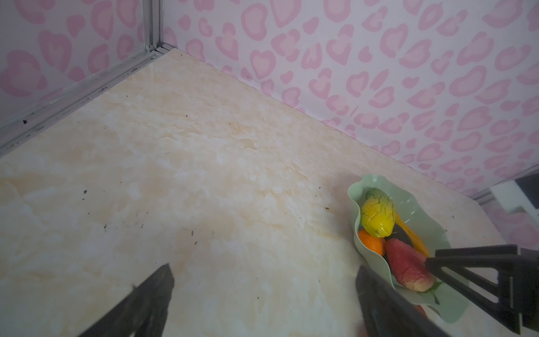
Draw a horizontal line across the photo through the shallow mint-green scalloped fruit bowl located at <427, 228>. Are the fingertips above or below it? below
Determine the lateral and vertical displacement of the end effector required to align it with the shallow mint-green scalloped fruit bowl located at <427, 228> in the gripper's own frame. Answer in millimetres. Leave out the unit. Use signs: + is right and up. (328, -179)
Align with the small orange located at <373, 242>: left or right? right
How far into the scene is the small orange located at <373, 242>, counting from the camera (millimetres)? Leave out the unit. 304
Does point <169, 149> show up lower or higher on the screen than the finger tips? higher
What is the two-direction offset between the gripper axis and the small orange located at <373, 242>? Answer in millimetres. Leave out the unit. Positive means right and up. (181, -150)
